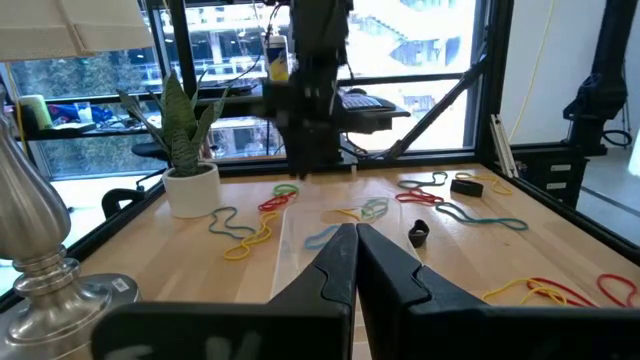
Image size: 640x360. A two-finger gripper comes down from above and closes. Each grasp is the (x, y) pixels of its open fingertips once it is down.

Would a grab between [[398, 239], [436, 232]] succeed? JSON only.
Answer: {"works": true}

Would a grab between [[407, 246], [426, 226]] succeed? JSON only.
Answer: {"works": true}

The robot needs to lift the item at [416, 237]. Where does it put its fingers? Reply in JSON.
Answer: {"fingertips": [[404, 231], [434, 241]]}

